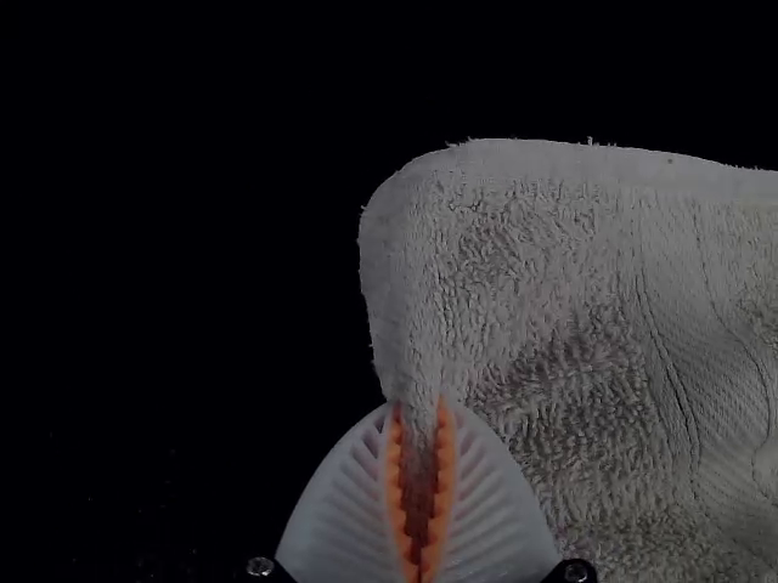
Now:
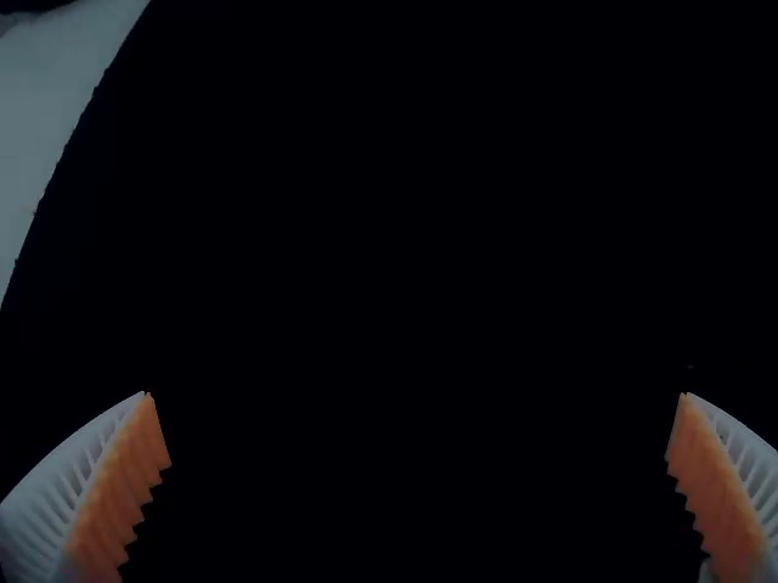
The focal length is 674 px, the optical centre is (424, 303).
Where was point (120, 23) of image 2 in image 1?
out of view
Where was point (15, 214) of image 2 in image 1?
out of view
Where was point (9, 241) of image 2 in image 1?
out of view
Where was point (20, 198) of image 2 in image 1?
out of view
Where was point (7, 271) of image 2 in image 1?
out of view
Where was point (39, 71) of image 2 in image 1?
out of view
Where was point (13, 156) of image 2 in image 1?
out of view
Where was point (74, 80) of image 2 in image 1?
out of view
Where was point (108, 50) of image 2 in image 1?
out of view
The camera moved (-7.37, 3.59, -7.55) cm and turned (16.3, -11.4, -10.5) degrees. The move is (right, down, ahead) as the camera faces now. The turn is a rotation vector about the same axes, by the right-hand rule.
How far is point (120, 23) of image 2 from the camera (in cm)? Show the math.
Match in image 1: out of view, so can't triangulate
Estimated depth ≈ 48.8 cm
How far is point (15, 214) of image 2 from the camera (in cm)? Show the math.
Match in image 1: out of view, so can't triangulate
Estimated depth ≈ 34.0 cm
